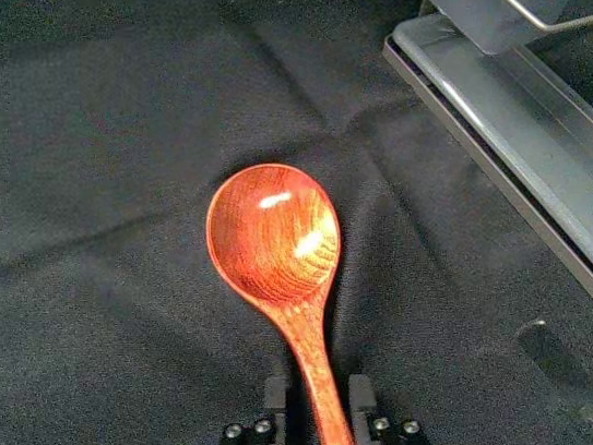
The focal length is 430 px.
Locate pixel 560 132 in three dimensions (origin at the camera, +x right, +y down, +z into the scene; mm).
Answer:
(144, -49, 236)

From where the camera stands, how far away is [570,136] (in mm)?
234

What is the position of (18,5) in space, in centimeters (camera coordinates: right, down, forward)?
(-19.5, -15.2, 29.9)

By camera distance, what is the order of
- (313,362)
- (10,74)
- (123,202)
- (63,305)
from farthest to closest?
1. (10,74)
2. (123,202)
3. (63,305)
4. (313,362)

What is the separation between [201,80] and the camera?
27.1 centimetres

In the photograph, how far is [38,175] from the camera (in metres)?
0.231

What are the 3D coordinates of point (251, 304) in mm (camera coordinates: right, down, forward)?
(-21, 38, 197)

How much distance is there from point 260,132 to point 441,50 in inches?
4.81

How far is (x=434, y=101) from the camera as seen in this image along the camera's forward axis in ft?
0.842

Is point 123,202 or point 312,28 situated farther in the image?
point 312,28

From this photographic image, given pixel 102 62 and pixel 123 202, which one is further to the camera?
pixel 102 62

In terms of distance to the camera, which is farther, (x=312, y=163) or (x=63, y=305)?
(x=312, y=163)

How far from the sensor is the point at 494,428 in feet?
0.577

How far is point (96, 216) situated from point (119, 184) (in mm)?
21

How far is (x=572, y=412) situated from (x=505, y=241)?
0.082 metres

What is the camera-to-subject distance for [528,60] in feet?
0.857

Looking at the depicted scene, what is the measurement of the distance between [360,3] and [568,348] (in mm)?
259

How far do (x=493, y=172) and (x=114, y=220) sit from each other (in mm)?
202

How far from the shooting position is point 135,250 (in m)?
0.211

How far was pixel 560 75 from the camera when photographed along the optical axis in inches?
10.97

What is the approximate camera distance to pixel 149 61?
277 millimetres

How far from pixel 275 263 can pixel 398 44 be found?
165 millimetres

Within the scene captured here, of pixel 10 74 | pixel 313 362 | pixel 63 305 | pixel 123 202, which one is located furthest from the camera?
pixel 10 74
